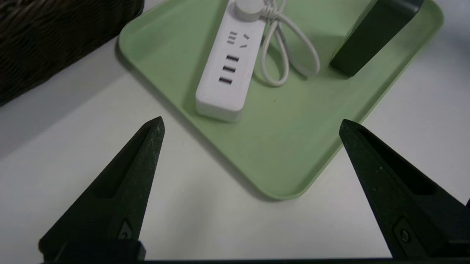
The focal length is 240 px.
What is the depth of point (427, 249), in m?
0.07
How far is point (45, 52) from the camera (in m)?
0.22
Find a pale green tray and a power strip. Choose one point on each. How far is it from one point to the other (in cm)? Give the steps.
Pale green tray: pixel (281, 144), depth ≈ 25.4 cm
Power strip: pixel (226, 78), depth ≈ 23.8 cm
Gap in the image plane ≈ 8.9 cm
Depth gap = 25.4 − 23.8 = 1.6 cm
Straight-line distance = √(gap in the image plane² + depth gap²) = √(8.9² + 1.6²) = 9.0 cm
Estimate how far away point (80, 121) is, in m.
0.24
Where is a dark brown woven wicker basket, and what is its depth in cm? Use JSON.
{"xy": [53, 29], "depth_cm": 20.3}
